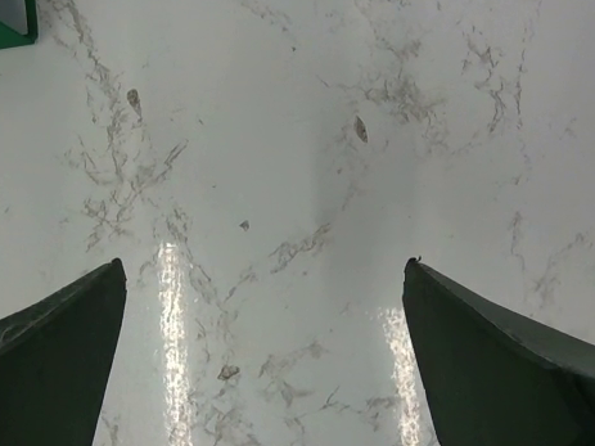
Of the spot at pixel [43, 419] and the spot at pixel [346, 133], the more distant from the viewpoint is the spot at pixel [346, 133].
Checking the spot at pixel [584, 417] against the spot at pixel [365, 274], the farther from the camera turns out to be the spot at pixel [365, 274].
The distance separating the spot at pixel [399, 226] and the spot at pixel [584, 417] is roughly 20.2 cm.
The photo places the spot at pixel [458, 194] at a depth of 26.4 cm.
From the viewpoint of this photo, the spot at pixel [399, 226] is 26.7 cm away.
